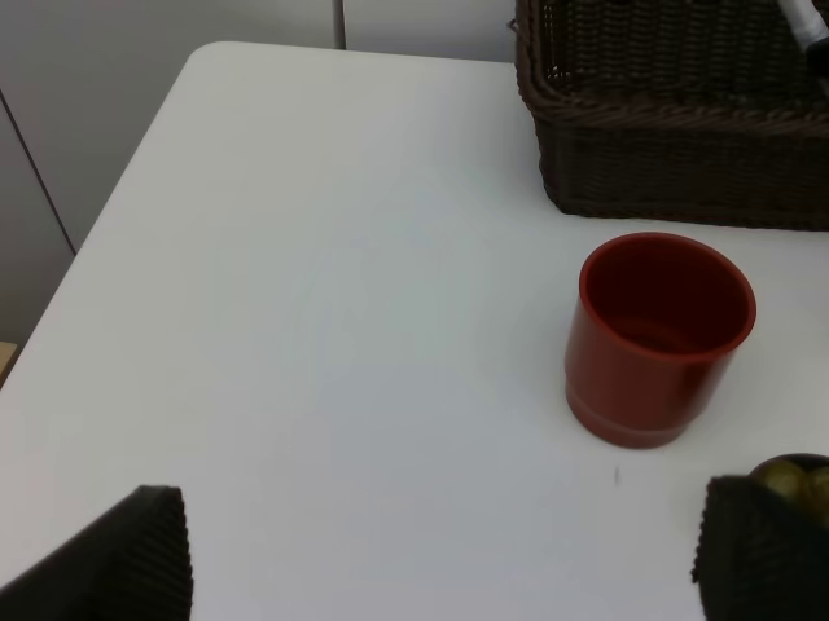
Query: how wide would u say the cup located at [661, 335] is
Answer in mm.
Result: 74 mm
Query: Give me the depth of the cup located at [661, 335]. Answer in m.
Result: 0.434 m
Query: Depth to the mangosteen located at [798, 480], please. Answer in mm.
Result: 344 mm
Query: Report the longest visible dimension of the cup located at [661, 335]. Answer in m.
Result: 0.110 m
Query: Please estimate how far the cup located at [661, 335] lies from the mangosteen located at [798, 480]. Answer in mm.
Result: 113 mm
